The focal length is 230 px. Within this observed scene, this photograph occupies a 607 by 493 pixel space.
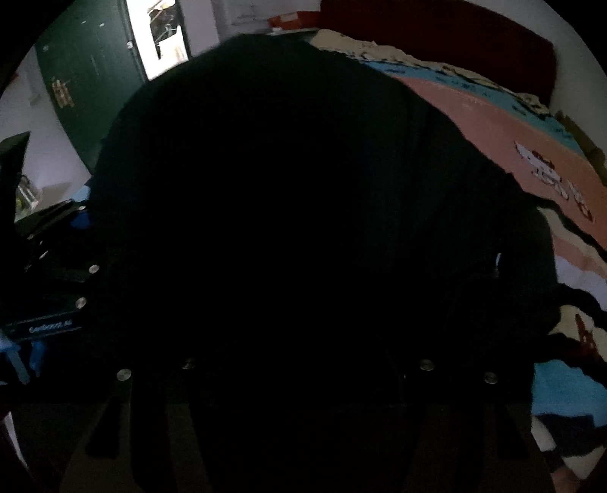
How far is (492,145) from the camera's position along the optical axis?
1.077ft

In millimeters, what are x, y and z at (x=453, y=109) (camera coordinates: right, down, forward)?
(376, -391, 430)

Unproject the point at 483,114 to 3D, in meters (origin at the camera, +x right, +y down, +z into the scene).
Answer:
(0.500, -0.413, 0.431)

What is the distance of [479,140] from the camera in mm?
335

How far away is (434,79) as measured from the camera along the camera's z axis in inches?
23.87

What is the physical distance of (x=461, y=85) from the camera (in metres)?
0.592

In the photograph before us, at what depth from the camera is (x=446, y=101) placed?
0.459m

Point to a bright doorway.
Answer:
(159, 38)

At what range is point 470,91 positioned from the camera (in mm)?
559

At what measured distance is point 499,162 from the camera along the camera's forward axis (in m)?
0.293

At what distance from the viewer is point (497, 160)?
29.6cm

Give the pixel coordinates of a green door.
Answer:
(87, 83)
